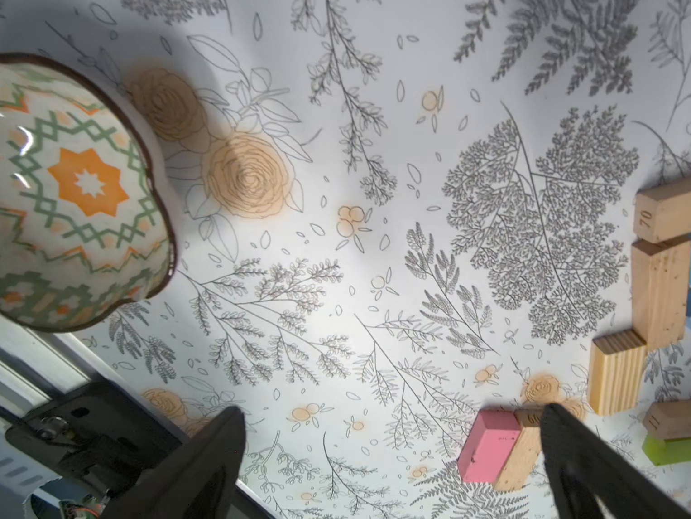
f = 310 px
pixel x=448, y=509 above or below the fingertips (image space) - Below.
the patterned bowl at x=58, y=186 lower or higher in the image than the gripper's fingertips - Higher.
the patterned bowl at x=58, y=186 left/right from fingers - 0.14 meters left.
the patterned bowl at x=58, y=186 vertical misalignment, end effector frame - 0.05 meters up.
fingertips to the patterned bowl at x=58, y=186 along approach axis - 0.07 meters.
